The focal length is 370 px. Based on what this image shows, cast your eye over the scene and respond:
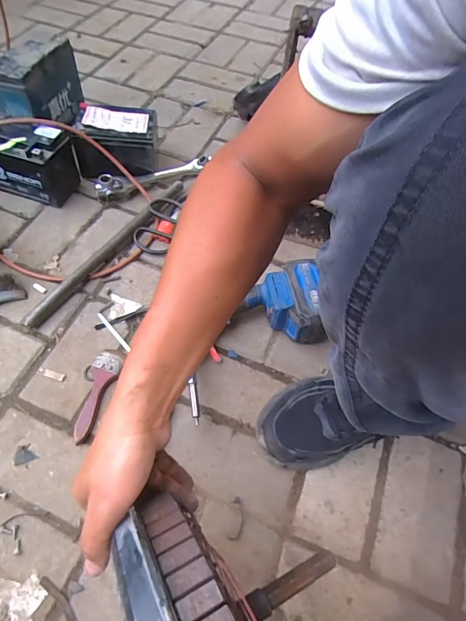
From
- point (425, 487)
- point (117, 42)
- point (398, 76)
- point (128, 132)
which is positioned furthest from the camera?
point (117, 42)

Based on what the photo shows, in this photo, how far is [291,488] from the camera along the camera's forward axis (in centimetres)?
46.7

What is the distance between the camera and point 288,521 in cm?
44.8

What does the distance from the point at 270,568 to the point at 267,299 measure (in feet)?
1.126

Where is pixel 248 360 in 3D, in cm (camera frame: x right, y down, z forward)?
(2.3, 7.8, 56.3)

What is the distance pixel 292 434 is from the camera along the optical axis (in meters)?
0.460

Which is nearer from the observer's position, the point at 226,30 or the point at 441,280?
the point at 441,280

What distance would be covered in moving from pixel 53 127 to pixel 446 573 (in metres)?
0.851

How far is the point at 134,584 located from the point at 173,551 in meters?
0.027

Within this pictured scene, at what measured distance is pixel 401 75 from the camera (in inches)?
7.42

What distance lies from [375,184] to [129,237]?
0.564m

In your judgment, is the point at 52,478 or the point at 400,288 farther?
the point at 52,478

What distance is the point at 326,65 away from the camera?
212mm

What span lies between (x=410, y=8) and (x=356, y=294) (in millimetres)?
120

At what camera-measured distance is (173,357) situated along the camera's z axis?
280 millimetres

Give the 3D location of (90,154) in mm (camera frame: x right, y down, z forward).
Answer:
(-268, -288, 701)

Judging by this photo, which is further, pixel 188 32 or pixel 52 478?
pixel 188 32

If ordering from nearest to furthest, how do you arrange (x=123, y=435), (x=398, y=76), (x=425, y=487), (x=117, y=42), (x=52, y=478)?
(x=398, y=76), (x=123, y=435), (x=52, y=478), (x=425, y=487), (x=117, y=42)

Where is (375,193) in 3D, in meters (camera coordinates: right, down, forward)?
(0.053, -0.043, 0.147)

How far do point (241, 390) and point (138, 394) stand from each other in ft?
0.951

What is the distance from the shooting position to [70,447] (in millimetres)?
465

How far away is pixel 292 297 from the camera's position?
1.798 ft

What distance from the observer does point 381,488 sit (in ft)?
1.571
